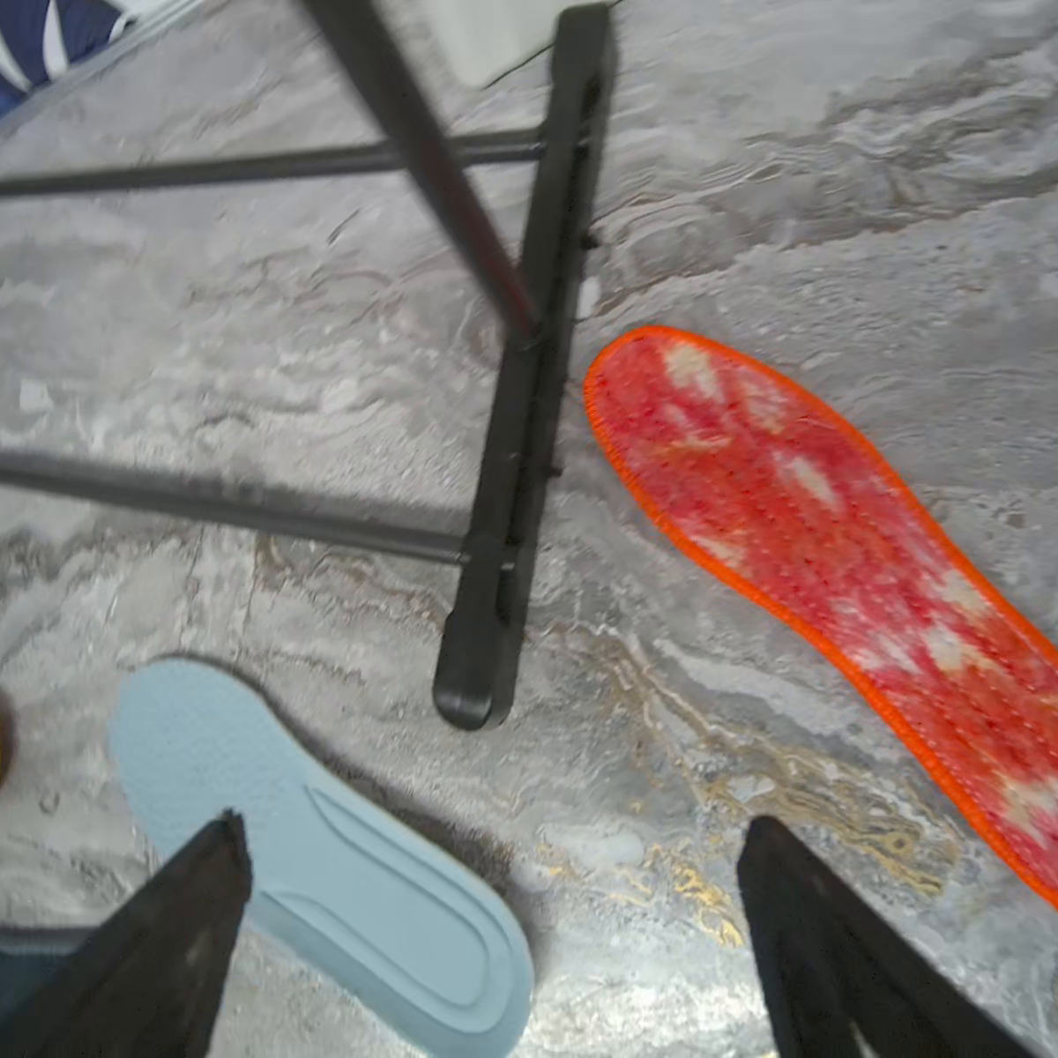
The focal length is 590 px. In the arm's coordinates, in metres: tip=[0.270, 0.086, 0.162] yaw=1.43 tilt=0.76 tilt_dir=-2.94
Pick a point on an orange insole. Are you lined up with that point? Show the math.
Orange insole: at (754, 475)
Going straight down, the gripper lands at: (616, 750)
Offset right in the picture ≈ 0.060 m
Offset up in the picture ≈ 0.100 m
Picture right, in the arm's axes = (cos(yaw), sin(yaw)) = (cos(1.43), sin(1.43)) = (0.140, 0.990)
Picture up, in the arm's axes = (-sin(yaw), cos(yaw)) = (-0.990, 0.140)
Move = offset right × picture right + offset up × picture up = 0.060 × (0.140, 0.990) + 0.100 × (-0.990, 0.140) = (-0.091, 0.073) m
New position = tip + move = (0.270, 0.086) + (-0.091, 0.073) = (0.179, 0.159) m
Length of the move = √((-0.091)² + 0.073²) = 0.117 m
Lined up (within 0.02 m)? 0.117 ≥ 0.02, so no
